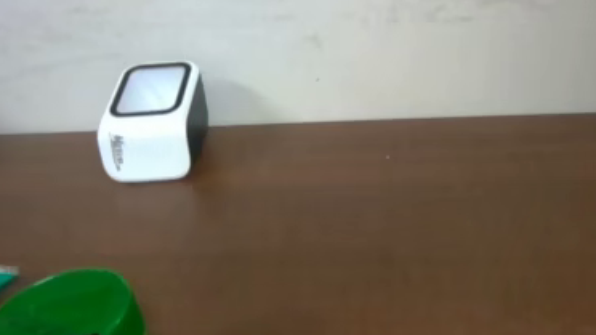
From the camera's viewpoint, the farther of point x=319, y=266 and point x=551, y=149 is point x=551, y=149.
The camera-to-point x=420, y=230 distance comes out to 16 in.
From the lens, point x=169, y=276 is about 16 in away.
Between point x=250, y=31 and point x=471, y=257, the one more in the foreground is point x=471, y=257.
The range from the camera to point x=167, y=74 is 23 in.
